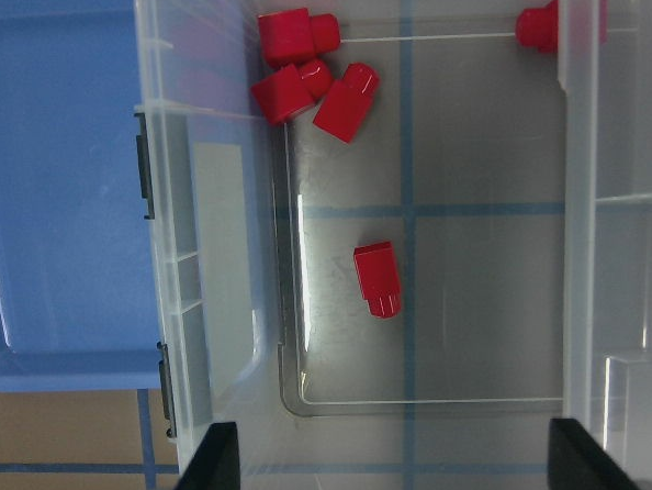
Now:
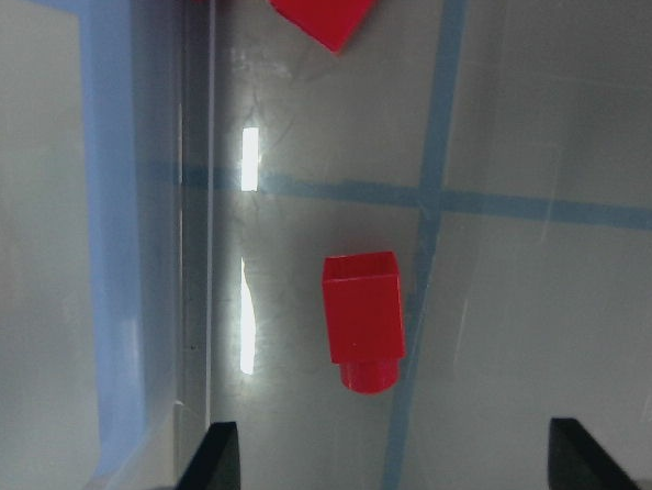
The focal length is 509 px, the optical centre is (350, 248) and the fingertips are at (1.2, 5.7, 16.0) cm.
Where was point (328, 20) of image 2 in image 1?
[344, 131]
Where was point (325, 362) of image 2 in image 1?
[360, 307]
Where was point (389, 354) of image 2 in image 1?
[393, 291]
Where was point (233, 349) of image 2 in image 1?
[309, 306]
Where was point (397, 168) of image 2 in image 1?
[388, 196]
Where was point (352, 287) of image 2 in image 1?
[369, 255]
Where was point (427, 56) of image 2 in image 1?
[396, 137]
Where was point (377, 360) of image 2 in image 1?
[387, 295]
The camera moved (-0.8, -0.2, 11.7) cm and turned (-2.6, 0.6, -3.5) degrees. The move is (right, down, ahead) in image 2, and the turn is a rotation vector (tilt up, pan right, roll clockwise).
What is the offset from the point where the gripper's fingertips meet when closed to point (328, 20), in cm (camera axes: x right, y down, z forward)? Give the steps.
Match in image 1: (344, 131)
Lens distortion: small
Corrected for the turn = (344, 131) rotated by (2.6, -0.6, 3.5) degrees = (347, 106)
Shift in y = 106 - 20 = 86 px
Pixels from centre = 106 - 248 = -142 px
Depth = (focal length * move down - pixels from centre * move ahead) / shift = (509 * (-0.2) - (-142) * 11.7) / 86 = (-101.8 - (-1661.4)) / 86 = 1559.6 / 86 = 18.1 cm
Right of the camera = (x - centre x) * depth / focal length = (328 - 350) * 18.1 / 509 = -0.8 cm
Down from the camera = (y - centre y) * depth / focal length = (20 - 248) * 18.1 / 509 = -8.1 cm
Offset = (right, down, depth) - fingertips = (-0.8, -8.1, 18.1) - (1.2, 5.7, 16.0) = (-2.0, -13.8, 2.1) cm
Would closing now pinch that exact spot? no
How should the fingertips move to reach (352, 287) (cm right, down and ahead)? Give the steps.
Match in image 1: (369, 255)
Lens distortion: too large to triangulate
Estimated depth ≈ 19.6 cm
Right of the camera = (x - centre x) * depth / focal length = (352 - 350) * 19.6 / 509 = 0.1 cm
Down from the camera = (y - centre y) * depth / focal length = (287 - 248) * 19.6 / 509 = 1.5 cm
Offset = (right, down, depth) - fingertips = (0.1, 1.5, 19.6) - (1.2, 5.7, 16.0) = (-1.1, -4.2, 3.6) cm
Would closing now pinch that exact spot? no
